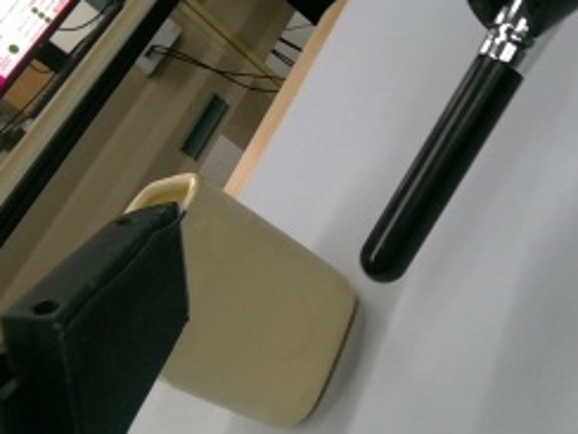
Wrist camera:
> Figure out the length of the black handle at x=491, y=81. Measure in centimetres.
7.8cm
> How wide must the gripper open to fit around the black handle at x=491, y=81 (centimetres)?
1.5cm
